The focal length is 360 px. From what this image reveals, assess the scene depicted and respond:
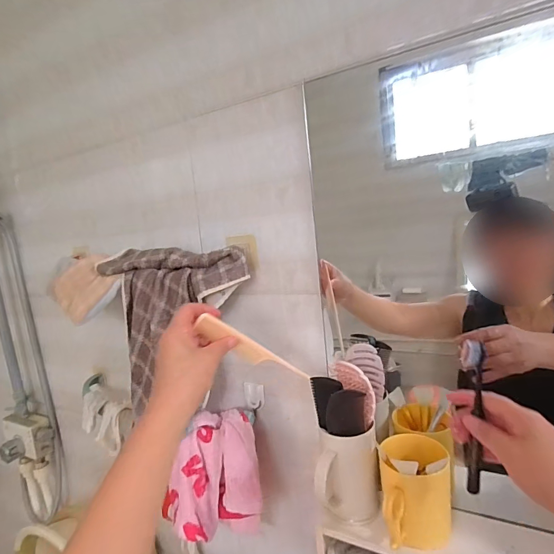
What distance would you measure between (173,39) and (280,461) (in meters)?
0.749

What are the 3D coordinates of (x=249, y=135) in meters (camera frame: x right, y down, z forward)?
(-0.043, -0.222, 0.572)

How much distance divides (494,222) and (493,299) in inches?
7.88

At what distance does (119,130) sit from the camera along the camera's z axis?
2.286 ft

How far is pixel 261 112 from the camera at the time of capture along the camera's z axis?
0.553 meters

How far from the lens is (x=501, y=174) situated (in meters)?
2.176

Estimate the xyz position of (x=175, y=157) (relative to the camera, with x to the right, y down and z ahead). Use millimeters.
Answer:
(-179, -212, 647)

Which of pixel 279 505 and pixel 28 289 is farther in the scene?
pixel 28 289

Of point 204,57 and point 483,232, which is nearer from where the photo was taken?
point 204,57

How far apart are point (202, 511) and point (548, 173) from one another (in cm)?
250.4

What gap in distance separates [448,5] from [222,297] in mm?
473

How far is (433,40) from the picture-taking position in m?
0.443

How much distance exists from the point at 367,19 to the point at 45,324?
96.1 centimetres

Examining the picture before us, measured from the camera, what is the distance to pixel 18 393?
3.171ft

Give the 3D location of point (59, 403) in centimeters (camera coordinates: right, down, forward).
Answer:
(-57.3, 33.3, 96.0)

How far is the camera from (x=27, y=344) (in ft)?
3.214

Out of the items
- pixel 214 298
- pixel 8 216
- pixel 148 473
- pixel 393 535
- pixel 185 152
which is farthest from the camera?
pixel 8 216

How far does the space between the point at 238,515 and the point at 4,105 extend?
103.4 centimetres

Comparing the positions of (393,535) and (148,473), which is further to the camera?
(393,535)

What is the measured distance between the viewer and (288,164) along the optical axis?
53.8 centimetres

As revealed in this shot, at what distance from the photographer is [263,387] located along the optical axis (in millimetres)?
634

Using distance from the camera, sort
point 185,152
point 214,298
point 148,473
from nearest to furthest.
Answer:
point 148,473, point 214,298, point 185,152

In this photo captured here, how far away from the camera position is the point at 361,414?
0.462 m
